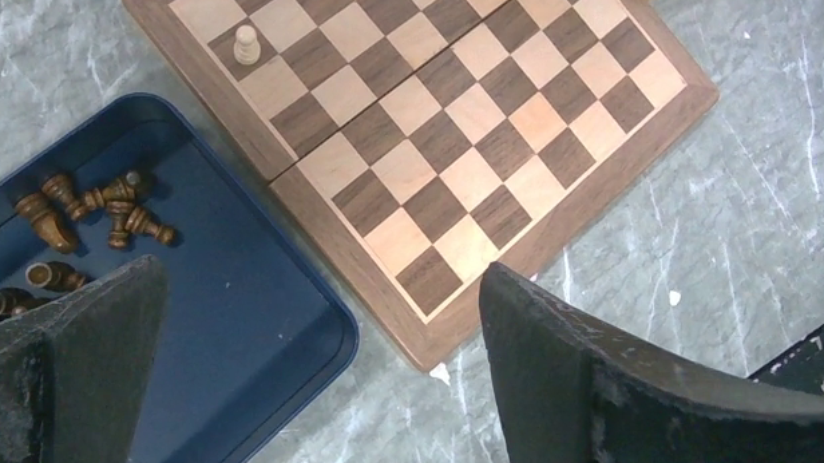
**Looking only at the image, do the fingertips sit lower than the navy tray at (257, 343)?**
nope

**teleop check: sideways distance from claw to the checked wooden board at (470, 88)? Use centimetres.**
right: 8 centimetres

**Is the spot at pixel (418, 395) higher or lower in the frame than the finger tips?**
lower

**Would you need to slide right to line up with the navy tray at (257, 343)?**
nope

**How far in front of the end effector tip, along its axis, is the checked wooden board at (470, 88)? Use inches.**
roughly 8 inches

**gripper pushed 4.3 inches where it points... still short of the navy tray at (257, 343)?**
nope

